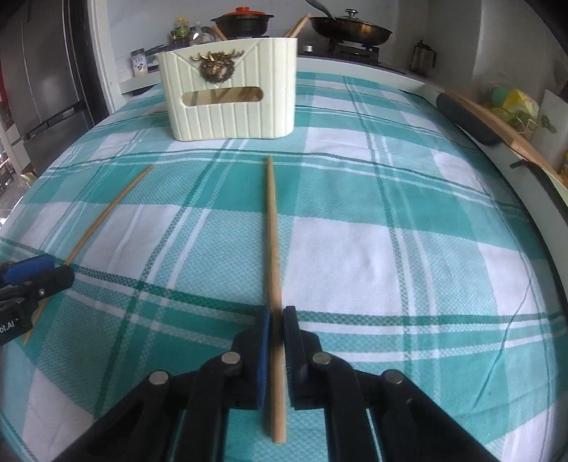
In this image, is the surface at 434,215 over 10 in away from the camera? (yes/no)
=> No
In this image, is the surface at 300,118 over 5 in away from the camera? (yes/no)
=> Yes
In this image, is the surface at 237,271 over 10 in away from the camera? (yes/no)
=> No
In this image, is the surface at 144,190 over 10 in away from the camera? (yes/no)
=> No
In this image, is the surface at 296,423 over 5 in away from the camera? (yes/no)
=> No
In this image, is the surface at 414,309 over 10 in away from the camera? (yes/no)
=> No
